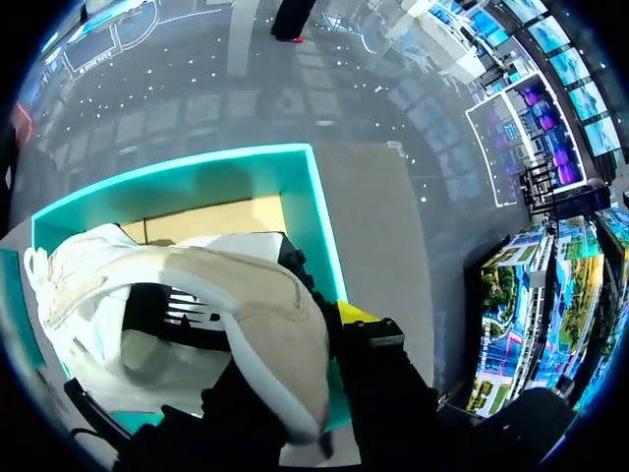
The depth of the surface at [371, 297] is 34 cm.
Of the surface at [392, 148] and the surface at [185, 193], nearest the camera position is the surface at [185, 193].
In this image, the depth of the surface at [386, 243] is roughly 37 cm.
